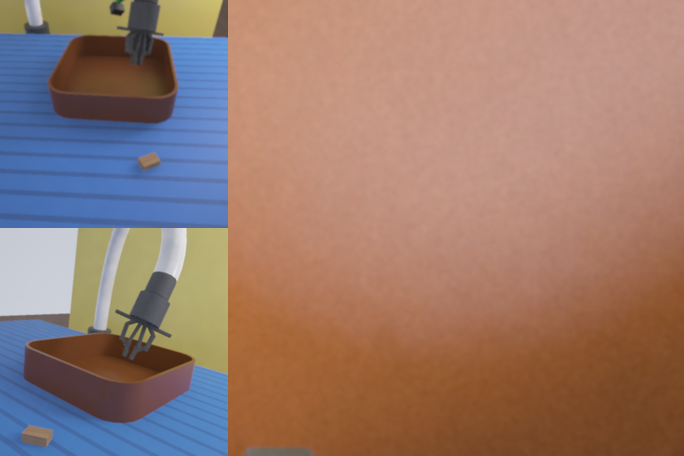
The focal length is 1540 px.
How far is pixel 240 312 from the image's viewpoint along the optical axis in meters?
0.243

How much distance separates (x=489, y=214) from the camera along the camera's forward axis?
21.2 centimetres

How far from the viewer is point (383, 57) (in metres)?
0.192

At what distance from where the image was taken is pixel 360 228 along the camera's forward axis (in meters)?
0.220

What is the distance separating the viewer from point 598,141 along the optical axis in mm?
196

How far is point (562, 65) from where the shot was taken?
0.615 feet
